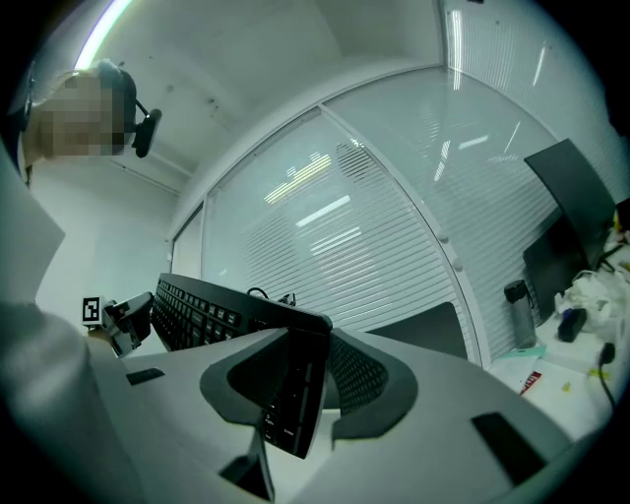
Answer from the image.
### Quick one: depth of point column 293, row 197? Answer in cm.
About 67.9 cm

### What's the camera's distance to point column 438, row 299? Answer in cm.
About 33.8 cm

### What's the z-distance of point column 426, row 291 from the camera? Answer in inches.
About 14.1 in

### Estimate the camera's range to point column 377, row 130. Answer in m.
About 0.548 m

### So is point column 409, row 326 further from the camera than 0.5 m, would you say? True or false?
False

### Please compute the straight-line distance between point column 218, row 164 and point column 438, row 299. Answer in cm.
About 189.7 cm

